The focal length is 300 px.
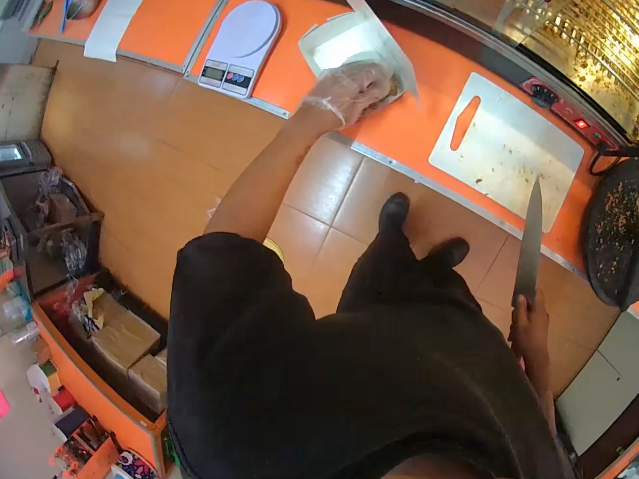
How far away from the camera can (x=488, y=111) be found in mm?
453

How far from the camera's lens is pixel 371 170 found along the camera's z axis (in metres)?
1.35

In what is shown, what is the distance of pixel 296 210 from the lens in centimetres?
147.9

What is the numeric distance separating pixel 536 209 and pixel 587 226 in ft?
0.54

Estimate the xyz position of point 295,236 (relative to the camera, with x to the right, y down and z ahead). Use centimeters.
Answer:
(-12.4, -1.7, 151.2)

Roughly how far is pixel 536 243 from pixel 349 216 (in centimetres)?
103.3

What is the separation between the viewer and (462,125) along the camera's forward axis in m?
0.47

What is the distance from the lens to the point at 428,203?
4.262ft

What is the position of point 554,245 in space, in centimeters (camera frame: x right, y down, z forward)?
(48.5, 1.7, 47.9)

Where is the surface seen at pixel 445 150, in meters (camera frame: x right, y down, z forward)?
(0.224, -0.164, 0.489)

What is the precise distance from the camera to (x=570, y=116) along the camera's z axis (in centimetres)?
36.5

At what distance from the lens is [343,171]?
138.3cm

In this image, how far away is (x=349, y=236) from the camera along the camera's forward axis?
1.45m

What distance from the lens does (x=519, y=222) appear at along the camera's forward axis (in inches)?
19.12
